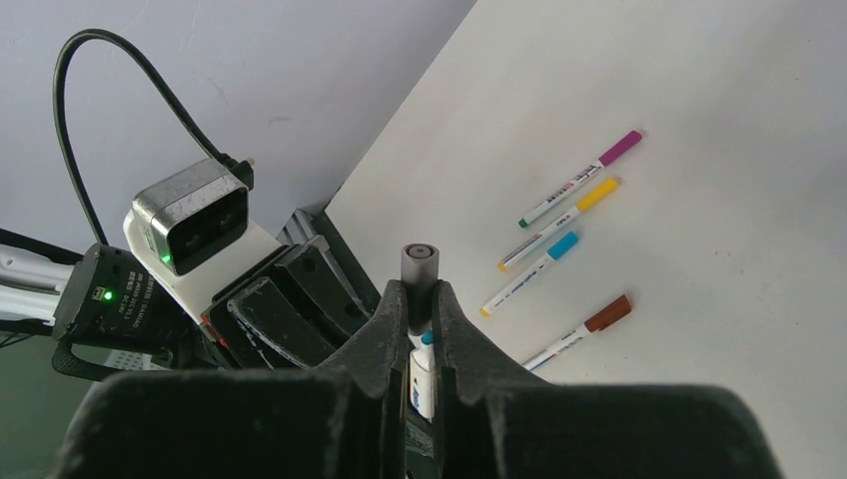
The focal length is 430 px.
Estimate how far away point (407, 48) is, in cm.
68.7
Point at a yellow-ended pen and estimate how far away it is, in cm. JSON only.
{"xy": [607, 187], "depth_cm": 40.3}
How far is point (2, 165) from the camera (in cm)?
54.4
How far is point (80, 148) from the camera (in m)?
0.570
